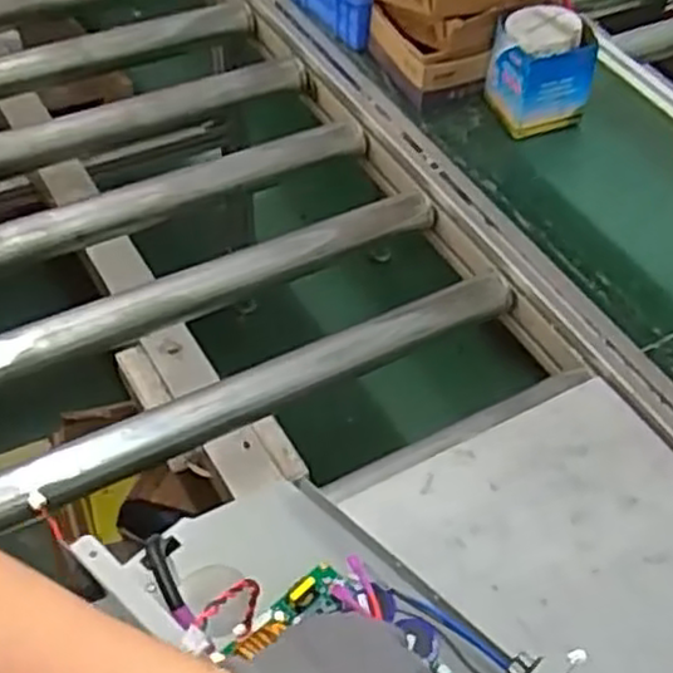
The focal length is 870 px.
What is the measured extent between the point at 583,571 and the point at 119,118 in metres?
0.761

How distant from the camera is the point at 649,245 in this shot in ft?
3.240

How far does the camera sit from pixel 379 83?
1.137 metres

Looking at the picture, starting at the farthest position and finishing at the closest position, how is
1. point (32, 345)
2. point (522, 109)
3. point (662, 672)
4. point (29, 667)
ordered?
point (522, 109), point (32, 345), point (662, 672), point (29, 667)

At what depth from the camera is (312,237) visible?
963 millimetres

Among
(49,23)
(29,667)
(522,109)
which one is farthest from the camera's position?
(49,23)

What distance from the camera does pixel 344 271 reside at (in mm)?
1847

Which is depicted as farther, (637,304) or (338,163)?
(338,163)

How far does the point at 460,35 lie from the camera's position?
40.85 inches

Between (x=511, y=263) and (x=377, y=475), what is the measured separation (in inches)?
12.49

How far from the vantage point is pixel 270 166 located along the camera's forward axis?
1.063 meters

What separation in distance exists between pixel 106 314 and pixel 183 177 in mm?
228

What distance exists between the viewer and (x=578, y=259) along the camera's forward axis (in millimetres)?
930

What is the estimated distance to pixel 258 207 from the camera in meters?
1.108

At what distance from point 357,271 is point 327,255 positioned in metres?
0.884

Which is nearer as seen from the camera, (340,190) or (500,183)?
(500,183)

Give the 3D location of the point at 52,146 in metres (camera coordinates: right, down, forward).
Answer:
(-0.328, -0.217, 1.054)

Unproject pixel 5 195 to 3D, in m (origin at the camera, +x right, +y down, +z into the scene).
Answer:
(-0.475, -0.200, 1.308)

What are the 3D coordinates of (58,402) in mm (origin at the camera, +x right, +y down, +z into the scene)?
(-367, 89, 1170)

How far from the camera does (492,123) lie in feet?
3.491

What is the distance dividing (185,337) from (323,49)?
0.430 meters

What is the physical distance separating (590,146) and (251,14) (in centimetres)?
49.9

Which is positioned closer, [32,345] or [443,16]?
[32,345]
